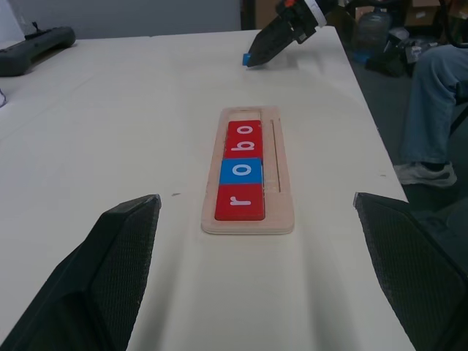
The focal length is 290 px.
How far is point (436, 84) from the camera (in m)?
0.940
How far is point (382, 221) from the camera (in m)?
0.087
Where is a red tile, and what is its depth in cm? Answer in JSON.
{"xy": [239, 202], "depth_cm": 18.5}
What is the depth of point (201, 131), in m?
0.271
